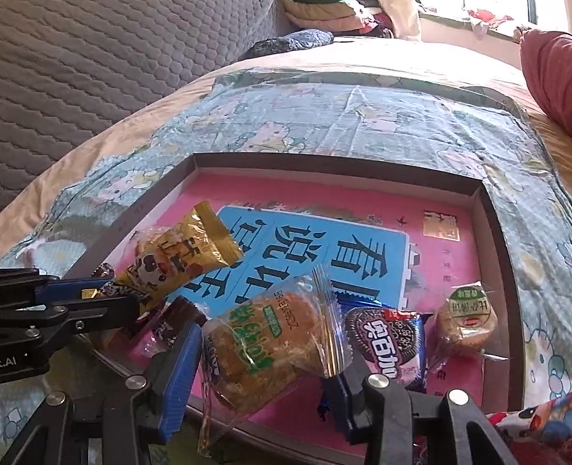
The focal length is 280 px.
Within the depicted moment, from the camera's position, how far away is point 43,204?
33.5cm

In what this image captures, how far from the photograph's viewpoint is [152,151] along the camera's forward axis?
400 millimetres

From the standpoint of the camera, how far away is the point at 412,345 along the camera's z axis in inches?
4.50

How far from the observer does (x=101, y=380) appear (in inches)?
5.39

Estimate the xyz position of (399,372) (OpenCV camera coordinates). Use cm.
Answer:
(5.1, 5.9, 10.4)

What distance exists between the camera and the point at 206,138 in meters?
0.40

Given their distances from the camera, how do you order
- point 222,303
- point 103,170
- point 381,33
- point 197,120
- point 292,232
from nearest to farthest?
1. point 222,303
2. point 292,232
3. point 103,170
4. point 197,120
5. point 381,33

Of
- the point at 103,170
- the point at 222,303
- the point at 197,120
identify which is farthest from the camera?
the point at 197,120

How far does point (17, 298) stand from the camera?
11.1cm

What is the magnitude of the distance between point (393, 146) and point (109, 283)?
32.2 centimetres

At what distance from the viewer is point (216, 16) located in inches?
33.96

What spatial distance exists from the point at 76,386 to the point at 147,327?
0.247ft

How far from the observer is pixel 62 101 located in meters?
0.45

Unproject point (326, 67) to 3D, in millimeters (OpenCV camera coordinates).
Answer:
(116, -440, 657)

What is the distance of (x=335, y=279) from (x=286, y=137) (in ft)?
0.80

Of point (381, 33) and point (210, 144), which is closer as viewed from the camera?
point (210, 144)

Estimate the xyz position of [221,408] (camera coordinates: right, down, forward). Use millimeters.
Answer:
(-23, 65, 88)

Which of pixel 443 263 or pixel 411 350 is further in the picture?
pixel 443 263

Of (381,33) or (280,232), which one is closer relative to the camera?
(280,232)

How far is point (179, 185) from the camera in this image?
0.28 m

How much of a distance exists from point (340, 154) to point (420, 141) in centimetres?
11.5

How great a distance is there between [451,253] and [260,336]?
0.16 meters

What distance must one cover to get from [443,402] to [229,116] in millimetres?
489
